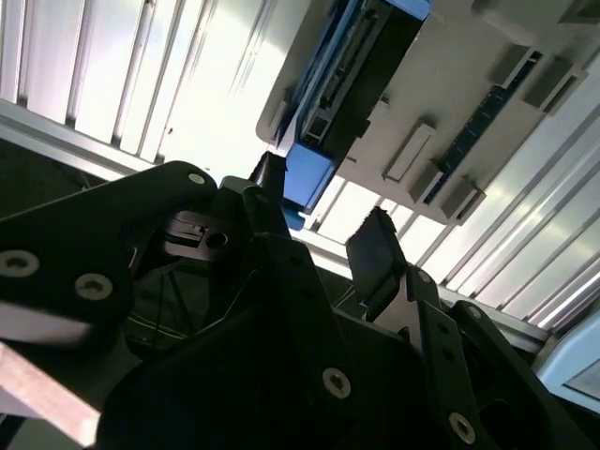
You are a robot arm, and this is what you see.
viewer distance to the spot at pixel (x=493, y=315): 0.427m
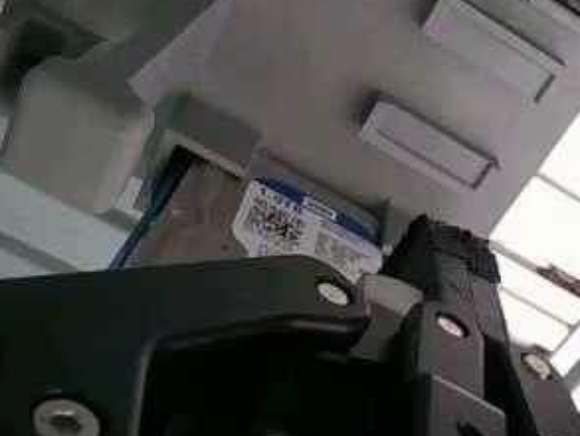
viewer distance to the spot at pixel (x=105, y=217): 0.373m
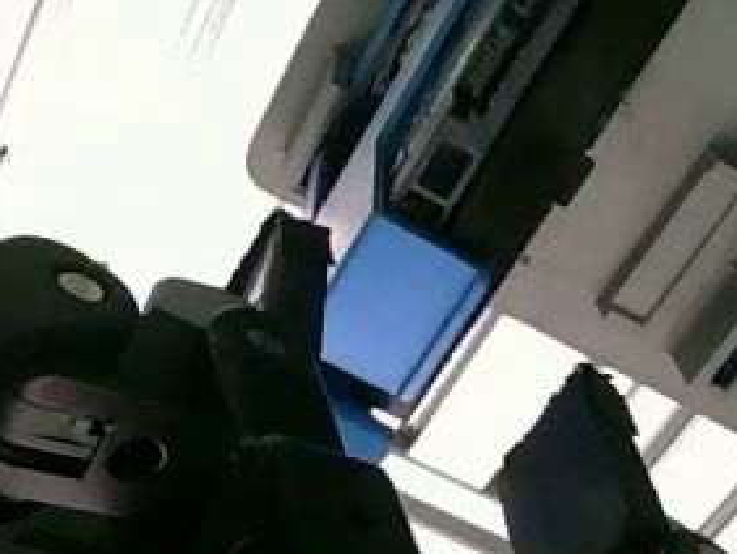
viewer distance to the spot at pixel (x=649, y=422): 0.357m
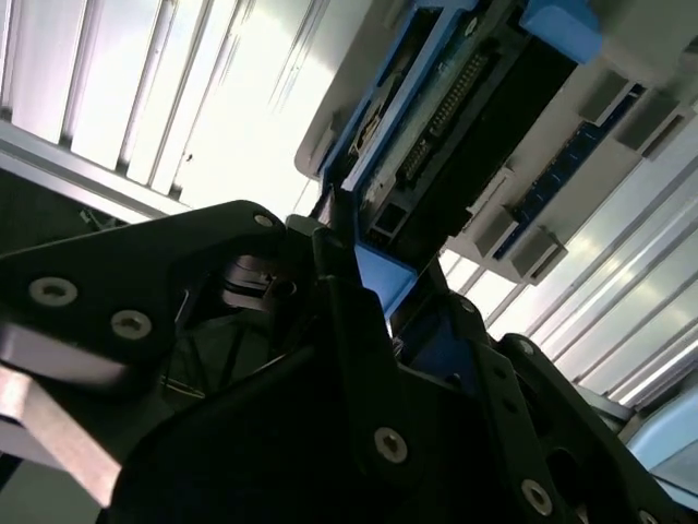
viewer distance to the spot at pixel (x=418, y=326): 0.130m
